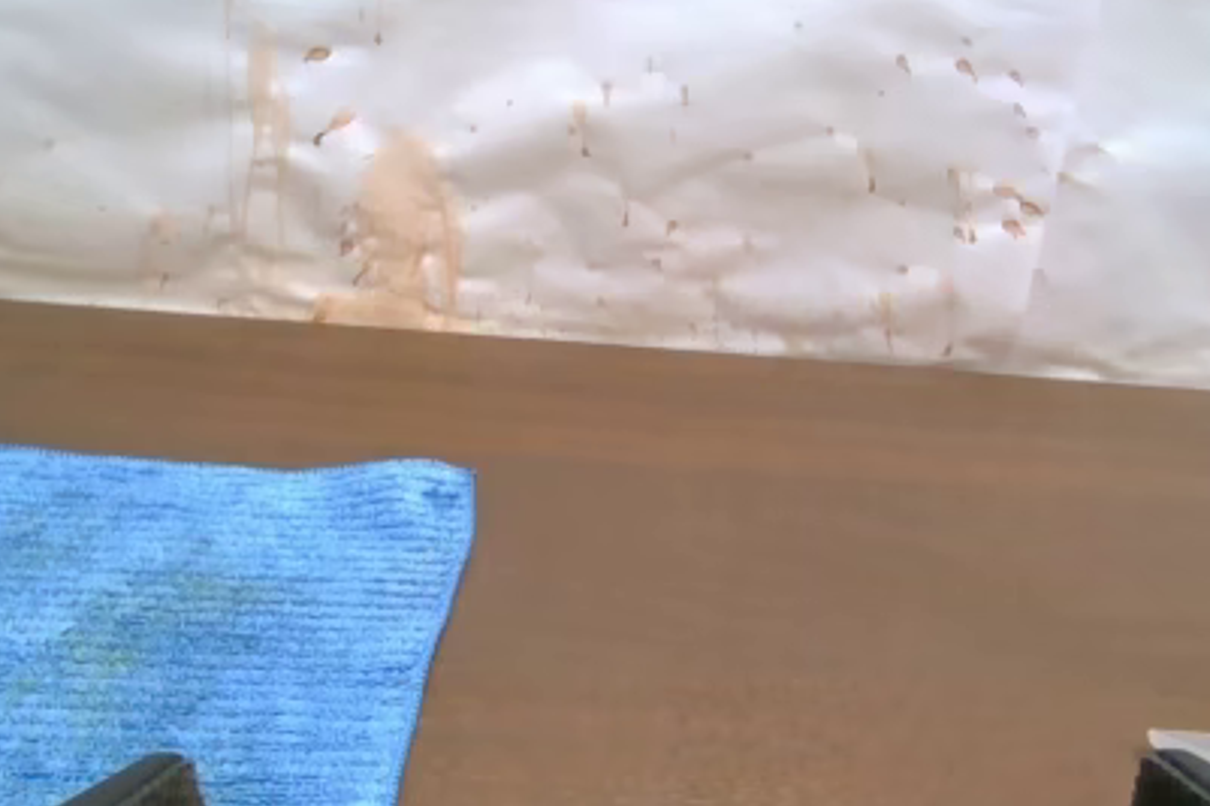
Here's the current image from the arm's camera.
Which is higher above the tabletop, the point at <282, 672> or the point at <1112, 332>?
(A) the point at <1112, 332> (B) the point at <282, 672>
(A)
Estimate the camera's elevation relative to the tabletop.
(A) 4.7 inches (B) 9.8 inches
(B)
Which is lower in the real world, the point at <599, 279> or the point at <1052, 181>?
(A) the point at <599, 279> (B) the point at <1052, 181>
(A)
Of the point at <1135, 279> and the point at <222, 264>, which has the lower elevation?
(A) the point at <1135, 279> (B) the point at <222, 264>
(B)
